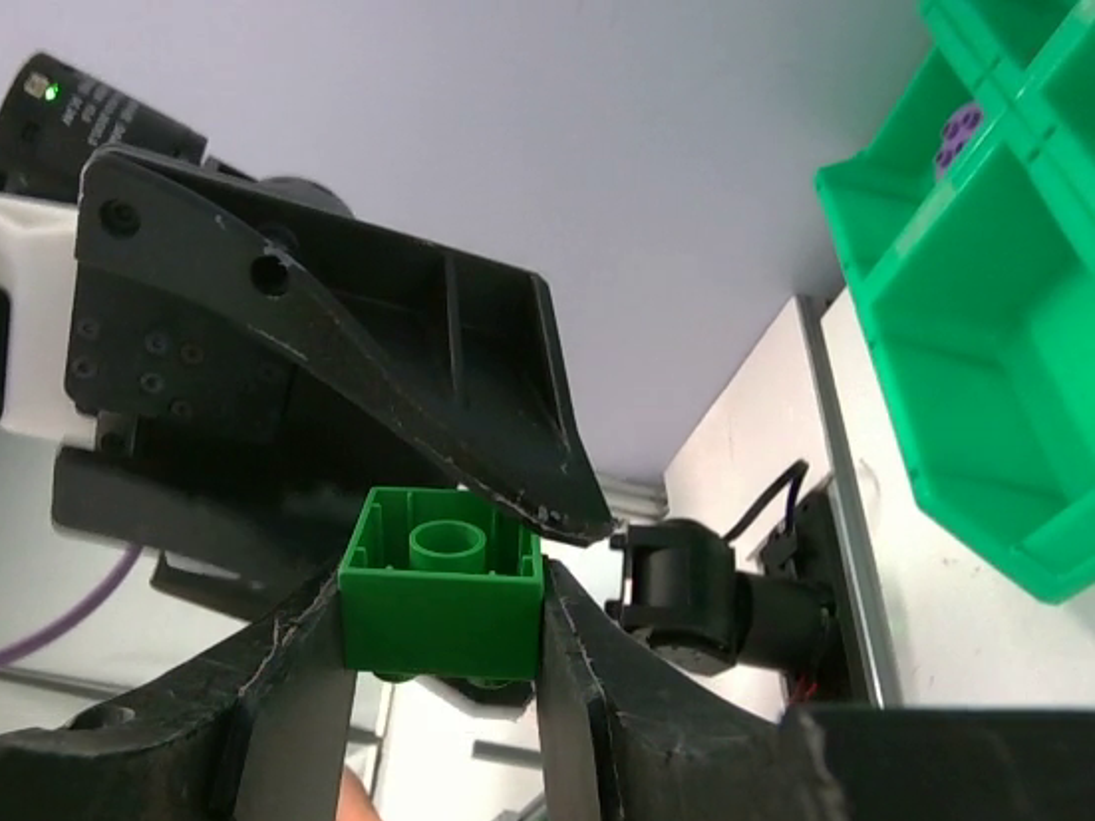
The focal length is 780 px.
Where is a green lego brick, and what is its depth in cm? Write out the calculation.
Pixel: (440, 583)
Edge pixels: (338, 581), (542, 589)
Apparent span = sqrt((542 - 338)**2 + (589 - 581)**2) = 204 px
Real span ~ 3.1 cm
Distance = focal length * real span / apparent span = 780 * 3.1 / 204 = 11.9 cm
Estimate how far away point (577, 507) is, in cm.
13.0
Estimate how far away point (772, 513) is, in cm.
63.9
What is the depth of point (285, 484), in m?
0.198
